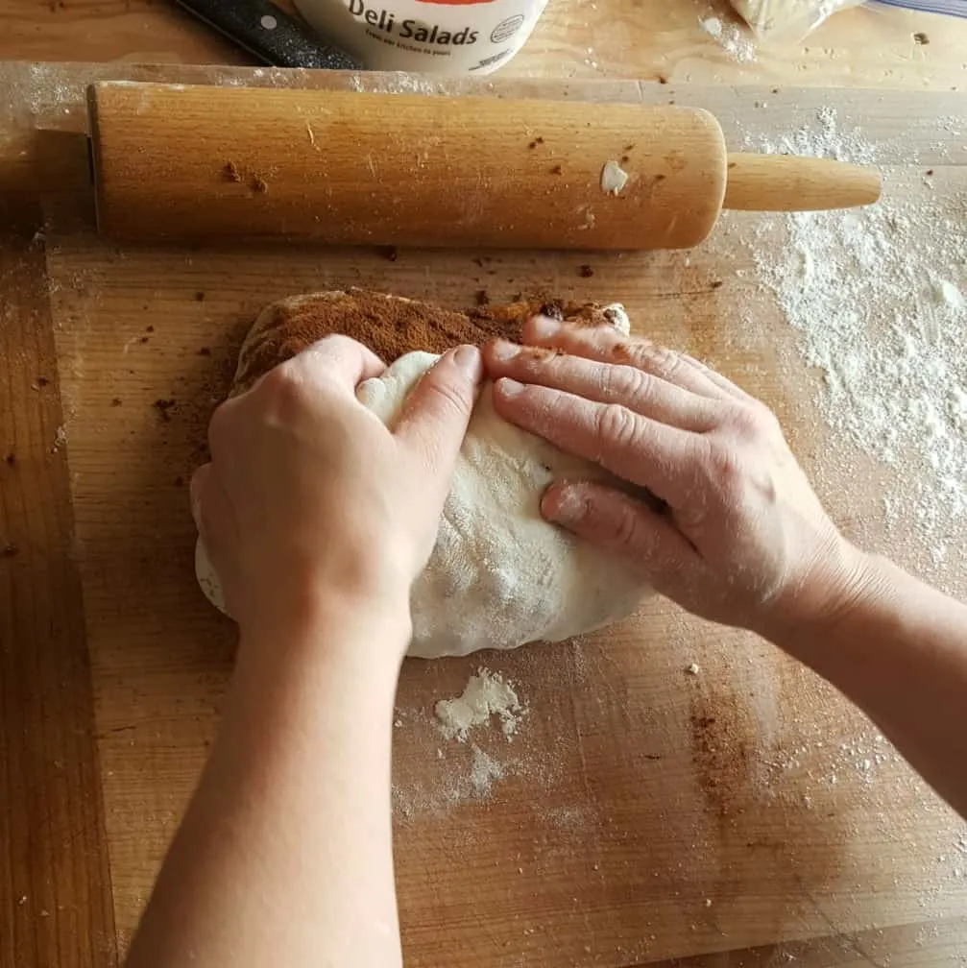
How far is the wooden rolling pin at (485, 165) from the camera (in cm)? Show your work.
Endpoints: (93, 165), (878, 175)
True size ≈ 31.6 cm
Size in the image = √((878 - 93)² + (175 - 165)²) = 785 px
Focal length ≈ 1220 px
Distance = focal length × true size / size in the image = 1220 × 31.6 / 785 = 49.1 cm
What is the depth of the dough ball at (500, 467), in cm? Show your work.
Endpoints: (249, 331), (629, 331)
True size ≈ 13.7 cm
Size in the image = 629 - 249 = 380 px
Distance = focal length × true size / size in the image = 1220 × 13.7 / 380 = 44.0 cm
